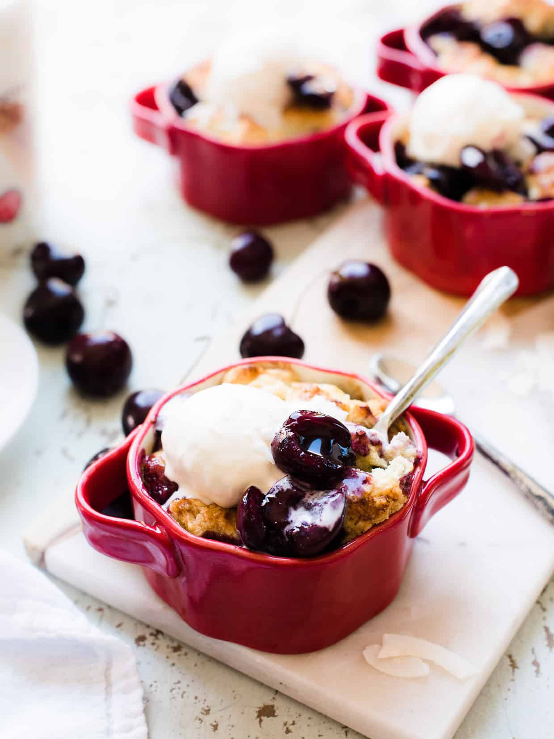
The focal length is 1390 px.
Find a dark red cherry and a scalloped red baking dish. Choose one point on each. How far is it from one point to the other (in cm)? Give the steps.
Dark red cherry: at (301, 518), depth: about 47.7 cm
Scalloped red baking dish: at (256, 576), depth: about 49.0 cm
Gap across the image: about 2.7 cm
Depth gap = 49.0 - 47.7 = 1.3 cm
Distance = sqrt(gap across the image^2 + depth gap^2) = sqrt(2.7^2 + 1.3^2) = 3.0 cm
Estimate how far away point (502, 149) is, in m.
0.683
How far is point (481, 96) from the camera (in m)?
0.677
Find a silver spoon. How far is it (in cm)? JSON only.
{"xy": [451, 342], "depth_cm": 55.6}
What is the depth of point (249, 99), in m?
0.731
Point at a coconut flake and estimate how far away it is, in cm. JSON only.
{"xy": [425, 653], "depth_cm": 51.9}
